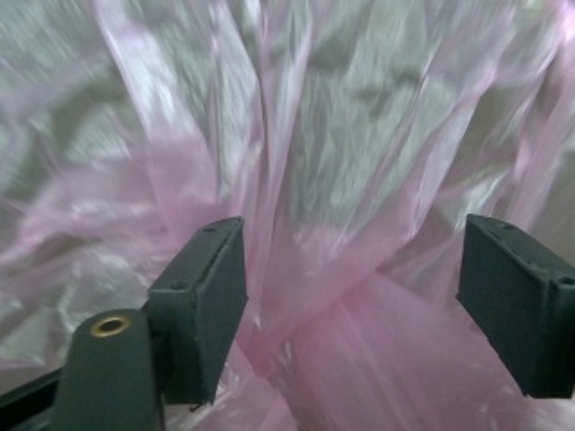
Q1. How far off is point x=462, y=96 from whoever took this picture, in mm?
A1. 113 mm

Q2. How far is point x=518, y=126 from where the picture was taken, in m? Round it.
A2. 0.12 m

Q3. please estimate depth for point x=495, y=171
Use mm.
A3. 122 mm

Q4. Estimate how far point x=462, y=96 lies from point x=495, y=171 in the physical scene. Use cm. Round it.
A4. 3 cm

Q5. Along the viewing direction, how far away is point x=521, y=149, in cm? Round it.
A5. 12 cm

